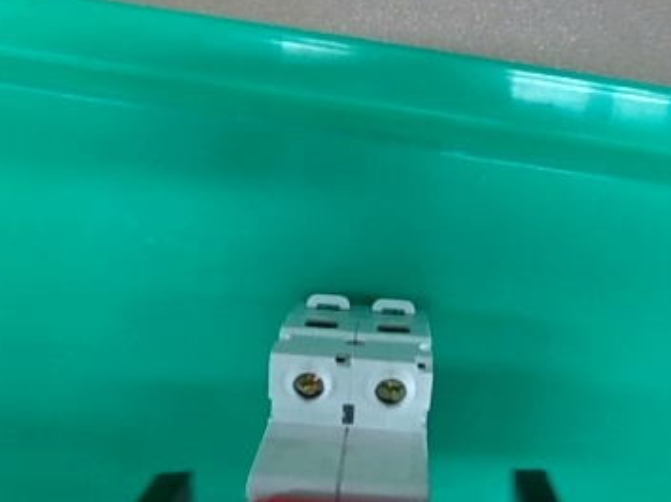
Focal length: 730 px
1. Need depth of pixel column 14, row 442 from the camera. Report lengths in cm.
22.2 cm
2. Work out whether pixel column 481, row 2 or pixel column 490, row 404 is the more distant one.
pixel column 490, row 404
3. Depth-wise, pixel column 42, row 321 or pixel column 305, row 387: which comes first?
pixel column 305, row 387
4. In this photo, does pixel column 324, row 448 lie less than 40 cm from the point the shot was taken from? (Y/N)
Y
